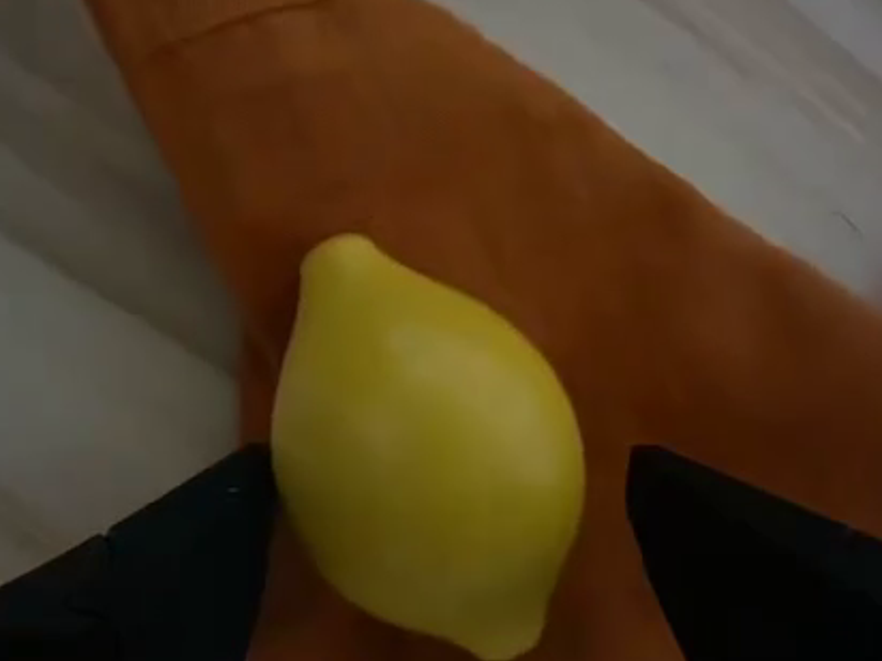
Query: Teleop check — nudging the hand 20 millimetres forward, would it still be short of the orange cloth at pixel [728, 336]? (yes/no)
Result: No
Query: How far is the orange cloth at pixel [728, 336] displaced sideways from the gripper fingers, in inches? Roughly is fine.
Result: 2 inches right
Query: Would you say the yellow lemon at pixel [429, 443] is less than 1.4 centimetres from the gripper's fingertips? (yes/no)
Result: No
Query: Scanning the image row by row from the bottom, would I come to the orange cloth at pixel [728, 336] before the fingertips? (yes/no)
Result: No
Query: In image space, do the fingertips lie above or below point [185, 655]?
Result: Above
